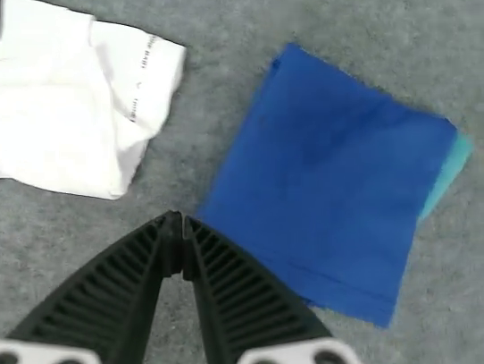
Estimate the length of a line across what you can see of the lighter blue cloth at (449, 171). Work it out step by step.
Physical size ≈ 6.2 cm
Edge pixels: (434, 206), (466, 135)
Size in pixels = √((466 − 434)² + (206 − 135)²) = 78 px
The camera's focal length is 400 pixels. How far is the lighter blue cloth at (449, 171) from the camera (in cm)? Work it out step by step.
Depth = focal length × physical size ÷ size in pixels = 400 × 6.2 ÷ 78 = 31.8 cm
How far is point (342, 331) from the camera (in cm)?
32.7
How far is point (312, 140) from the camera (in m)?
0.286
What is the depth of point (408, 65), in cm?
34.3
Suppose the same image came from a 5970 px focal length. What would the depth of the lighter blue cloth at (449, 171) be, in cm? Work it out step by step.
Depth = focal length × physical size ÷ size in pixels = 5970 × 6.2 ÷ 78 = 474.5 cm
